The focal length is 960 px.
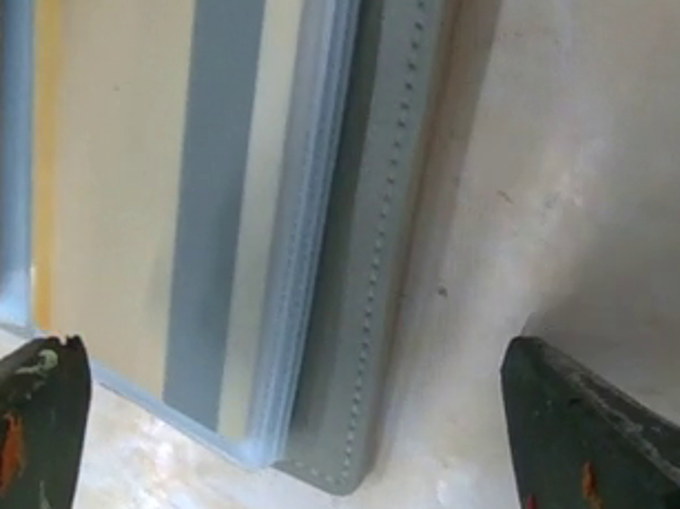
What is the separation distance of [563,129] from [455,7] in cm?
2.3

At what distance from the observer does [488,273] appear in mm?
151

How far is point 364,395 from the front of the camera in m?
0.166

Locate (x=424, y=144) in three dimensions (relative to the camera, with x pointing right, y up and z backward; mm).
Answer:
(13, 17, -146)

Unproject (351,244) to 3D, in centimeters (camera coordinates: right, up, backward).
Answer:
(0.2, 0.2, -15.5)

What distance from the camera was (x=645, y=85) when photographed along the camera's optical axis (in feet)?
0.426

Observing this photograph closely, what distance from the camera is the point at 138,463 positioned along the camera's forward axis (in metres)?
0.204

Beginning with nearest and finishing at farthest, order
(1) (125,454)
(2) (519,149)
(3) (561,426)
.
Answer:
(3) (561,426), (2) (519,149), (1) (125,454)

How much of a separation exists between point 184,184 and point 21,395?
1.98 inches

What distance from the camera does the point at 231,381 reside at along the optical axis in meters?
0.166

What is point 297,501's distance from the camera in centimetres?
18.6

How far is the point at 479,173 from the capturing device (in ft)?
0.477

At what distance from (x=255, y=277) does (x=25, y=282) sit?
55 millimetres

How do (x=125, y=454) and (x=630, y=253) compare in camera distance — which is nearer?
(x=630, y=253)

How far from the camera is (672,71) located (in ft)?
0.419

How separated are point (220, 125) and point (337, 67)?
0.022 meters

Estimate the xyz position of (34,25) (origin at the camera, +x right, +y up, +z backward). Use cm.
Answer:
(-5.2, 3.9, -16.0)

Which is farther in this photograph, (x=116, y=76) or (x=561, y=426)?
(x=116, y=76)

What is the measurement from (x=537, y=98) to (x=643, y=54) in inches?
0.62

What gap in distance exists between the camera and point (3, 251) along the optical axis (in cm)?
18.4

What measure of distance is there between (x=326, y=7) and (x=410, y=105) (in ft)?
0.063

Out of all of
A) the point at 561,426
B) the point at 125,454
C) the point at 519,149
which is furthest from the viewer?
the point at 125,454

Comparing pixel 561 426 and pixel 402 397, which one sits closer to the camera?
pixel 561 426
